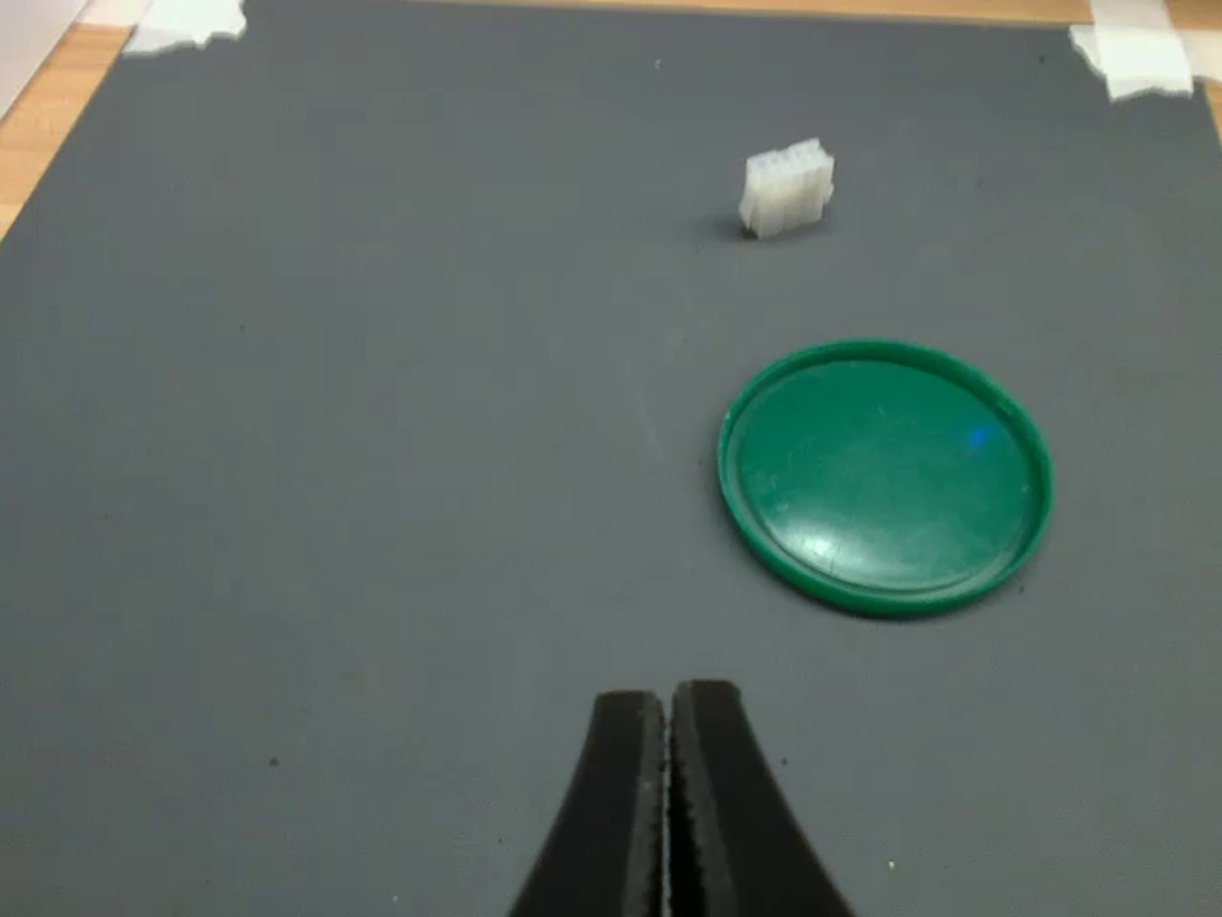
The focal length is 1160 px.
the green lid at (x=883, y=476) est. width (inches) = 3.3
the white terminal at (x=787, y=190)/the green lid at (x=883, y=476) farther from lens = white terminal
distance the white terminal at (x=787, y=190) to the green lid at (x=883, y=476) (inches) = 4.0
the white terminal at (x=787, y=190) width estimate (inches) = 1.2
